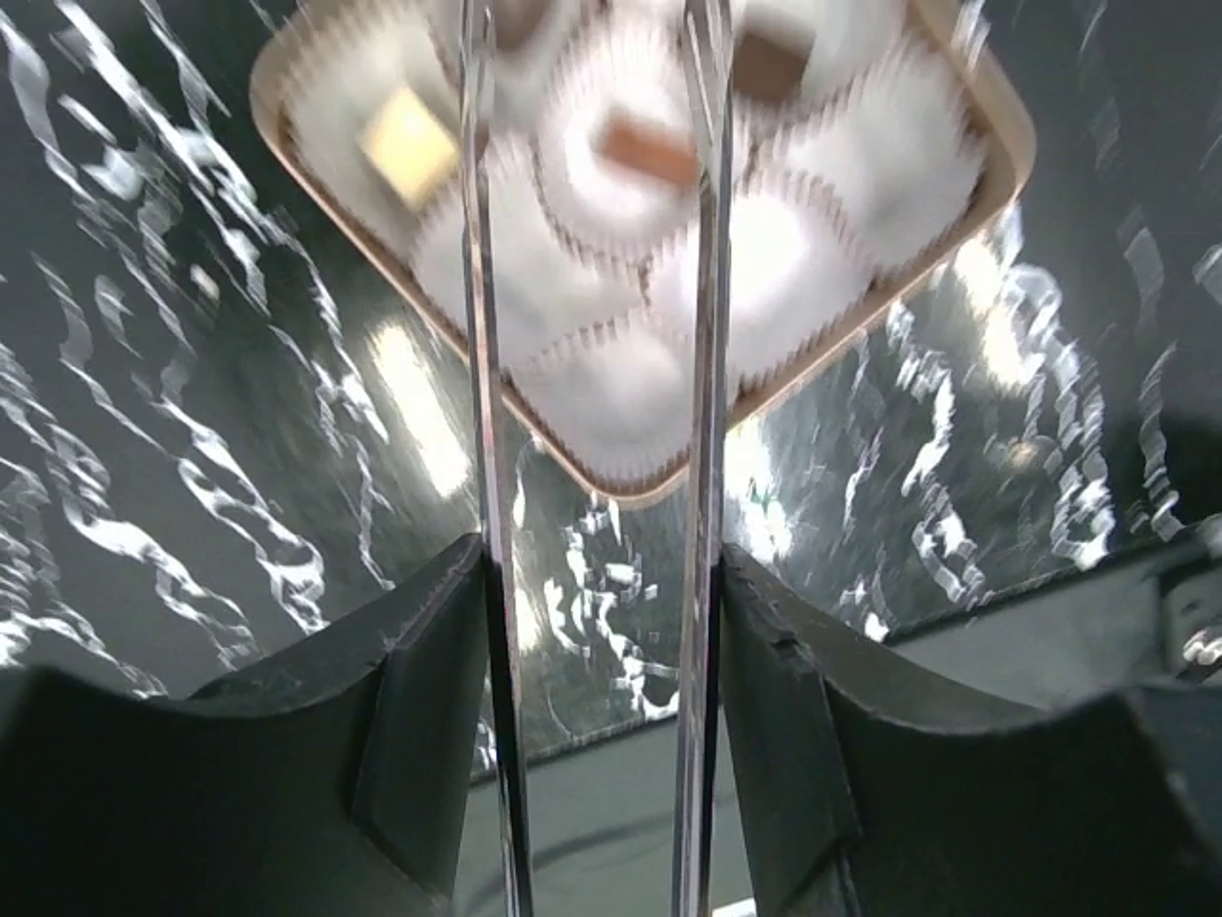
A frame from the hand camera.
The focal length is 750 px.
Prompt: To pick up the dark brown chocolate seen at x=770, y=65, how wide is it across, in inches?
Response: about 1.0in

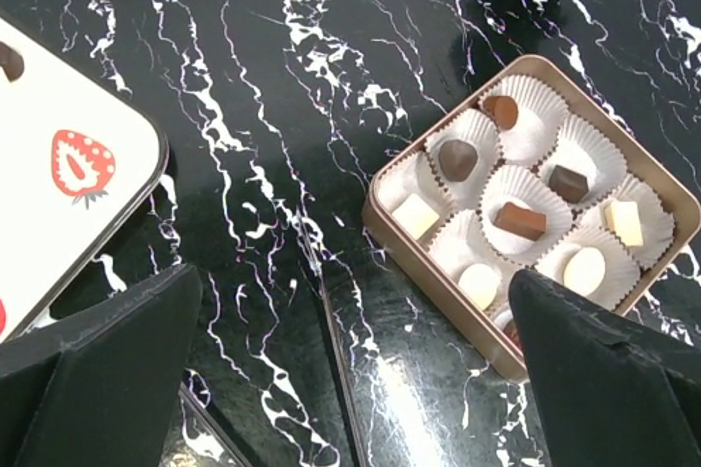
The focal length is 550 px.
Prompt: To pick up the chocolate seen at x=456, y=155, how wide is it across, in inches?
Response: about 1.2in

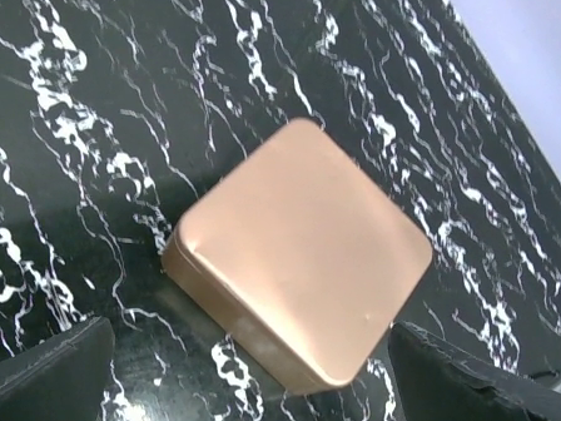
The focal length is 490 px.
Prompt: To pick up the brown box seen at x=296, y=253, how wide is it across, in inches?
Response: about 7.0in

